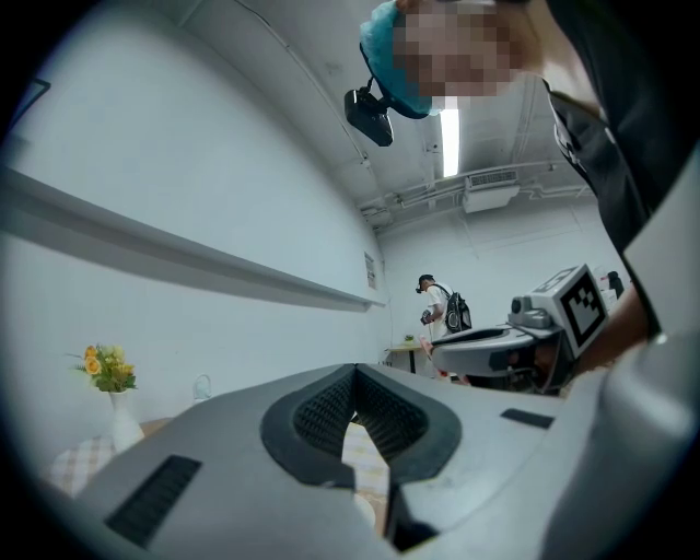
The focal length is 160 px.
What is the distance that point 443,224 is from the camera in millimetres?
2868

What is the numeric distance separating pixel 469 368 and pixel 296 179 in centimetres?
158.7

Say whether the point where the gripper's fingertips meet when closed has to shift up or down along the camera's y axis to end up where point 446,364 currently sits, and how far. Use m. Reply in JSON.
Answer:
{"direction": "down", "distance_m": 0.035}

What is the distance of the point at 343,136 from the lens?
1528mm

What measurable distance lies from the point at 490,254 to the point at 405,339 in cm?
214.1

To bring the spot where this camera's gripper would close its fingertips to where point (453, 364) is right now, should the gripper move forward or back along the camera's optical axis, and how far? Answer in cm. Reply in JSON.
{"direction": "forward", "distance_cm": 3.7}

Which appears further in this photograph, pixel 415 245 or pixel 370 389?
pixel 415 245

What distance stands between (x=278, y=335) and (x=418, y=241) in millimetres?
2950

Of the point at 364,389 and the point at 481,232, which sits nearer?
the point at 364,389

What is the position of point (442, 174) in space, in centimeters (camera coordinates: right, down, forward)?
(146.5, -175.4, 218.5)

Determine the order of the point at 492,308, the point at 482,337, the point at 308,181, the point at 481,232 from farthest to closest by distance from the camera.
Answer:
the point at 481,232 > the point at 492,308 > the point at 308,181 > the point at 482,337

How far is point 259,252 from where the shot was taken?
2.714 feet

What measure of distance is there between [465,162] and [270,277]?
3196 millimetres

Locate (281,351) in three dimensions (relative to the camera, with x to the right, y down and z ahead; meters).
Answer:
(-0.458, 0.452, 0.991)

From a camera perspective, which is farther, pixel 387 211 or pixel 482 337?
pixel 387 211

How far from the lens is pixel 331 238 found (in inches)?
63.63

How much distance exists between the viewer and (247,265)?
80.3 centimetres

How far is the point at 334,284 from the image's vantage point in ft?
4.86

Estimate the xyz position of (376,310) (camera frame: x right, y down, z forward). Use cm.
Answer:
(42.0, 45.4, 270.2)

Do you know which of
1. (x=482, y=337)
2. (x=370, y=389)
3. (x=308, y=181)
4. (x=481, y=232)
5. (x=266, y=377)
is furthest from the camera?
(x=481, y=232)

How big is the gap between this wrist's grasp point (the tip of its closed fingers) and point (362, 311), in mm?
2200

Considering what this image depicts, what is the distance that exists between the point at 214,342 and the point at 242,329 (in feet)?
0.55

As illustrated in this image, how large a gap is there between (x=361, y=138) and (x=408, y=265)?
2232 millimetres

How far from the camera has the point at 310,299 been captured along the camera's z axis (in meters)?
1.36

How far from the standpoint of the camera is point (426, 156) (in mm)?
1861

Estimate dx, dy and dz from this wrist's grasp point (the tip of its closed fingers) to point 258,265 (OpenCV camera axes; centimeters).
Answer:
(-50.9, -14.9, 71.1)

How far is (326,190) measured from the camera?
1.72 meters
